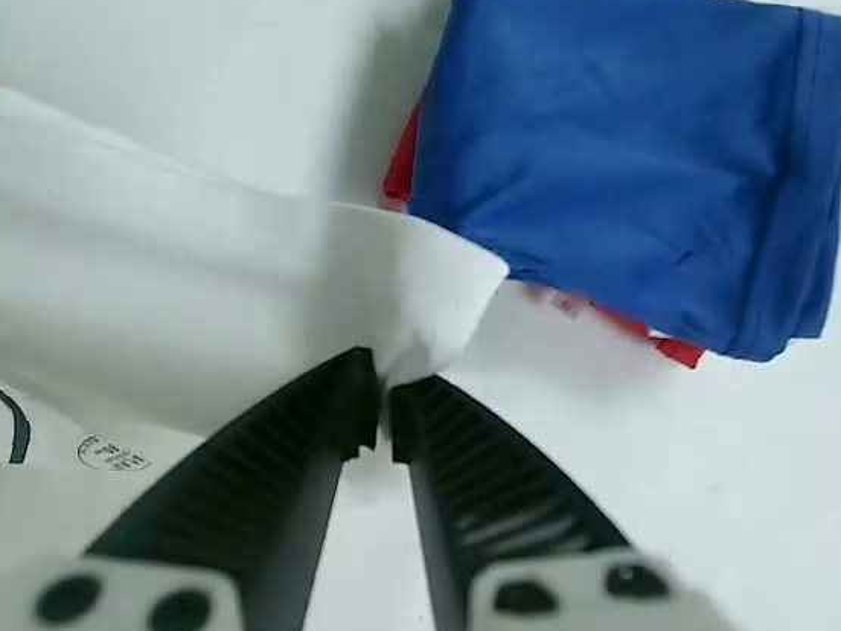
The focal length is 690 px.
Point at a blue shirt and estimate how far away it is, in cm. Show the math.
Location: (629, 137)
Edges: (426, 88), (840, 202)
Apparent size = sqrt((840 - 426)^2 + (202 - 88)^2) = 429 px
Physical size ≈ 16.5 cm
Distance from the camera = focal length * physical size / apparent size = 690 * 16.5 / 429 = 26.5 cm
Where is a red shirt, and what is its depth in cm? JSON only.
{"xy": [398, 171], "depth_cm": 28.8}
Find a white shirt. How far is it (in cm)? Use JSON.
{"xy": [159, 305], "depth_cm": 16.9}
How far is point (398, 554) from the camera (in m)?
0.28
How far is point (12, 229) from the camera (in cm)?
16.5
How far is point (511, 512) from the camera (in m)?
0.09
